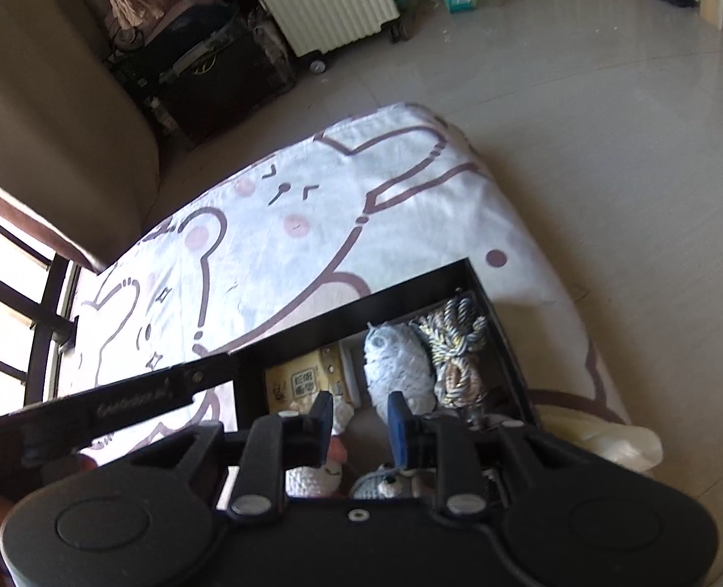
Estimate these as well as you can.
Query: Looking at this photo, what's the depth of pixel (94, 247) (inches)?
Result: 23.9
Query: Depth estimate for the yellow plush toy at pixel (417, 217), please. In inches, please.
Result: not in the image
